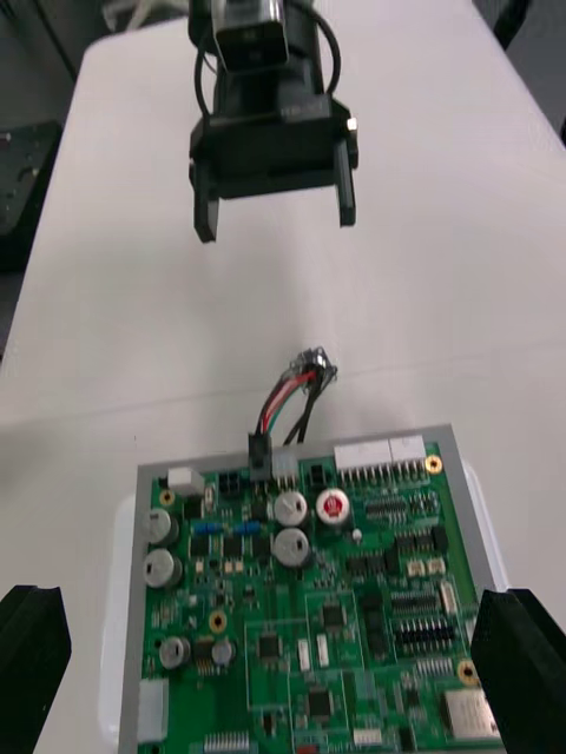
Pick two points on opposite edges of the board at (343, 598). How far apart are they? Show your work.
True size ~ 17.1 cm
Endpoints: (146, 604), (476, 594)
Size in the image = sqrt((476 - 146)**2 + (604 - 594)**2) = 330 px
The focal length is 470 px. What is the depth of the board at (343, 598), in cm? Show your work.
Distance from the camera = focal length * true size / size in the image = 470 * 17.1 / 330 = 24.4 cm
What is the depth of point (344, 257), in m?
0.55
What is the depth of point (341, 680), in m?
0.22
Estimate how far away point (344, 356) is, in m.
0.48
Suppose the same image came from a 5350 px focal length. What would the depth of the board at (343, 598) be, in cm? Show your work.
Distance from the camera = focal length * true size / size in the image = 5350 * 17.1 / 330 = 277.2 cm
